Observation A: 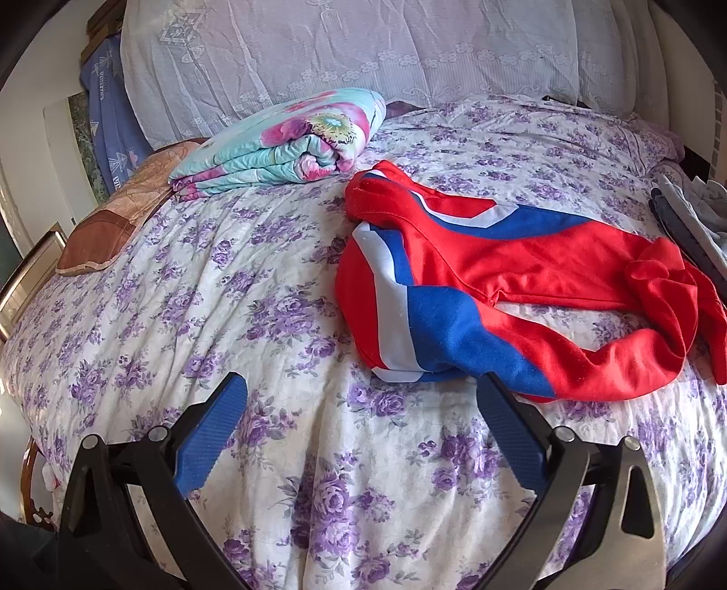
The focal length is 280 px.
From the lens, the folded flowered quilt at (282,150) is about 17 inches away.
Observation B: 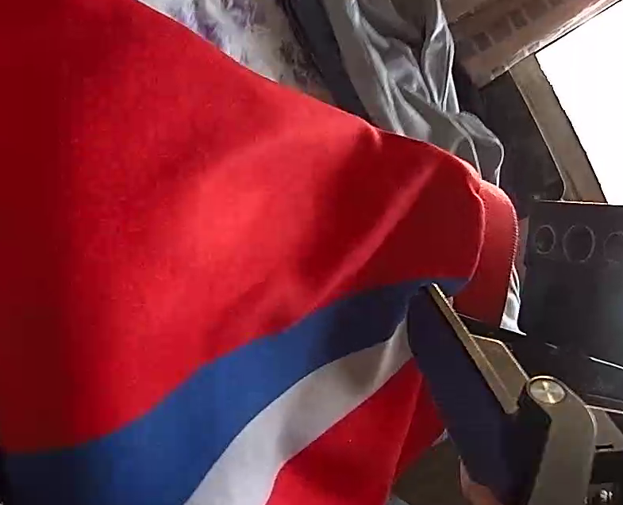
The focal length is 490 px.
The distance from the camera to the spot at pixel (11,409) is 3 inches.
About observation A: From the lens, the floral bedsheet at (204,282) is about 11 inches away.
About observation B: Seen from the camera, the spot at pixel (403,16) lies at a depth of 24 inches.
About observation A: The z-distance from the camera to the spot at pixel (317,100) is 21 inches.
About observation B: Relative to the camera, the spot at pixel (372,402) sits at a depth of 6 inches.
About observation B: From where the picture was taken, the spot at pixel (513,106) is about 36 inches away.
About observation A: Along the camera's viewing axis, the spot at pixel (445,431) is 6 inches out.
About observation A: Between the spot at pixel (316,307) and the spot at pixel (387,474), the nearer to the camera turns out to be the spot at pixel (387,474).
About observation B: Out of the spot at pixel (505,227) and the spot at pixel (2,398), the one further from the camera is the spot at pixel (505,227).
